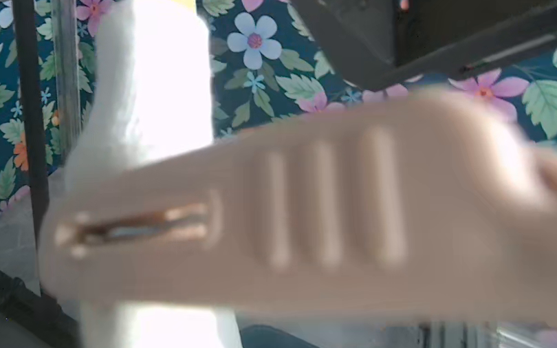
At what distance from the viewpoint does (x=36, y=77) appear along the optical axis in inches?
16.46

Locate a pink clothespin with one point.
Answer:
(278, 211)

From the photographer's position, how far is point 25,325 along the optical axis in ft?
2.123

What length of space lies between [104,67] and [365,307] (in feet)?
0.182

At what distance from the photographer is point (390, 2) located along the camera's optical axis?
166mm

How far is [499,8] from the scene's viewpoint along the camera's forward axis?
138 millimetres

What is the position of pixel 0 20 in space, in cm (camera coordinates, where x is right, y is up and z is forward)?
(-43.9, 22.4, 63.4)

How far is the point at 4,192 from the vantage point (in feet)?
2.559

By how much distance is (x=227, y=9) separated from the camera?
682 millimetres

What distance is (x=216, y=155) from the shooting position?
2.41 inches

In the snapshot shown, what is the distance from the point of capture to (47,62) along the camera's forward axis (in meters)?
0.794

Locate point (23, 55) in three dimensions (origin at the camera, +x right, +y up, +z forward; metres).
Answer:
(-0.248, 0.105, 0.398)
